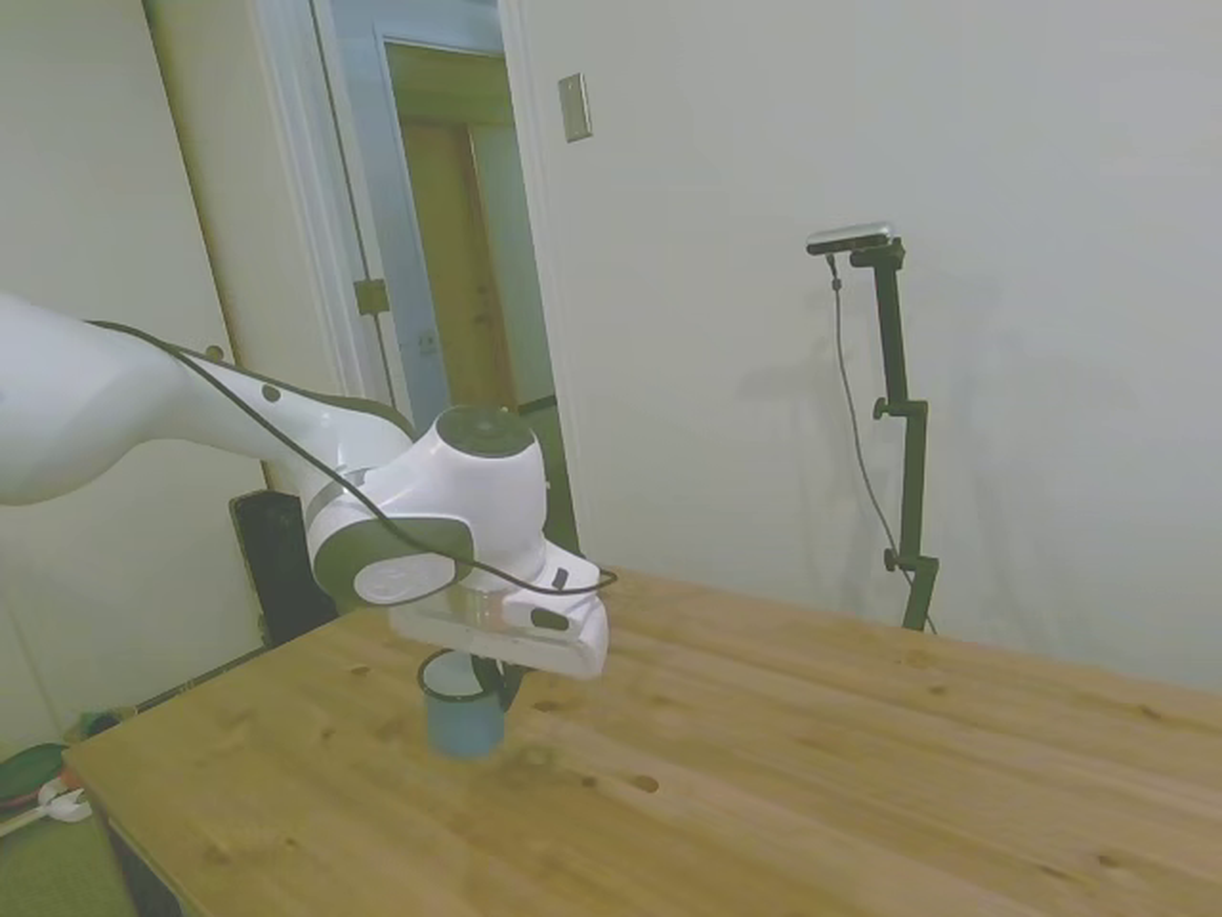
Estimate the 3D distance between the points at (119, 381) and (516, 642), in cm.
37.1
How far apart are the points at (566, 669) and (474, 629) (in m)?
0.088
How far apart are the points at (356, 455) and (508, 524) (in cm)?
12.4
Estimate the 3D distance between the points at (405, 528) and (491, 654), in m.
0.214
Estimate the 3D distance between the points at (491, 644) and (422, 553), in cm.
18.5
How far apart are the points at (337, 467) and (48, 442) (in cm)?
18.7
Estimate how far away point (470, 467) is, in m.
0.515
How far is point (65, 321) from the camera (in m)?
0.409
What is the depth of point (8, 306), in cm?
38.1
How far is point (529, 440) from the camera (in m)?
0.542
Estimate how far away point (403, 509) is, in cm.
51.5
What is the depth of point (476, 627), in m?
0.660
